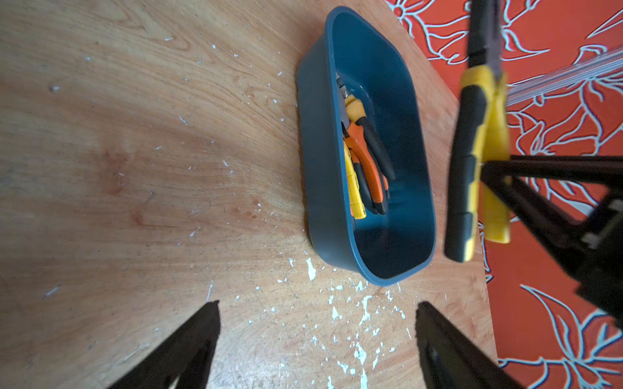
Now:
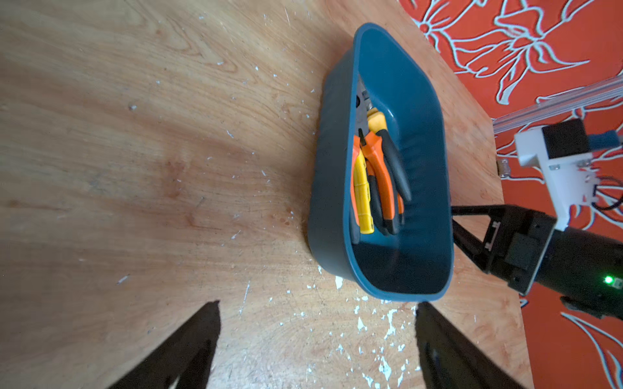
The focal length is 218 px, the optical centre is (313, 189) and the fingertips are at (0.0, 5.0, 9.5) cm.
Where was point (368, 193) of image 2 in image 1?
[356, 182]
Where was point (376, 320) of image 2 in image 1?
[351, 307]
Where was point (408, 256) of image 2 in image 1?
[396, 235]
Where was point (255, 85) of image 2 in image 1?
[213, 65]
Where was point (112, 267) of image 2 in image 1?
[37, 279]
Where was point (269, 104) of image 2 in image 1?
[230, 87]
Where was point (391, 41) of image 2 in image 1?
[365, 25]
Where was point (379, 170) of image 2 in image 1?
[363, 158]
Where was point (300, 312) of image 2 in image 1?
[271, 308]
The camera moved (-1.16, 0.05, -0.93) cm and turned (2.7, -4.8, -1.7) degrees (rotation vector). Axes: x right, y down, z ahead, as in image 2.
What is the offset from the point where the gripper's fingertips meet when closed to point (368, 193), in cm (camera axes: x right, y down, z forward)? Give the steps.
Same point in image 1: (356, 182)
Lens distortion: small
With the camera's turn undone = (356, 182) rotated by (-2.7, 4.8, 1.7) degrees = (375, 194)
Disparity in x = 375 - 368 = 7 px, too small to triangulate
Depth by eye ~ 23.9 cm
Right of the camera = (x - centre x) * depth / focal length = (368 - 313) * 23.9 / 218 = 6.0 cm
Down from the camera = (y - centre y) * depth / focal length = (193 - 189) * 23.9 / 218 = 0.4 cm
Offset = (right, down, depth) - fingertips = (6.0, 0.4, 23.9) - (0.0, 5.0, 9.5) = (6.0, -4.6, 14.4) cm
Between the fingers? no
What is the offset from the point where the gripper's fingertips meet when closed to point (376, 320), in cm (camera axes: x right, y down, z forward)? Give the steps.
Same point in image 1: (351, 307)
Lens distortion: small
With the camera's turn undone = (351, 307) rotated by (-2.7, 4.8, 1.7) degrees = (368, 324)
Disparity in x = 368 - 376 = -8 px, too small to triangulate
Depth by eye ~ 24.0 cm
Right of the camera ~ 7.0 cm
Down from the camera ~ 13.5 cm
Offset = (right, down, depth) - fingertips = (7.0, 13.5, 24.0) - (0.0, 5.0, 9.5) = (7.0, 8.5, 14.5) cm
Between the fingers? no
